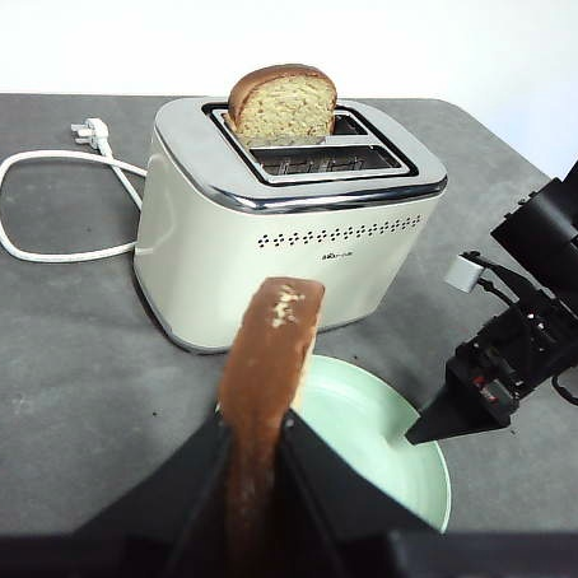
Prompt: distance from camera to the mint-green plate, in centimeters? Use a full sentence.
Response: Relative to the camera, the mint-green plate sits at a depth of 51.1 cm.

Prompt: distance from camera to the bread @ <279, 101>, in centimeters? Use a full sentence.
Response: Relative to the camera, the bread @ <279, 101> sits at a depth of 47.5 cm.

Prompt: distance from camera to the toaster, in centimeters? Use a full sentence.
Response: Relative to the camera, the toaster sits at a depth of 44.0 cm.

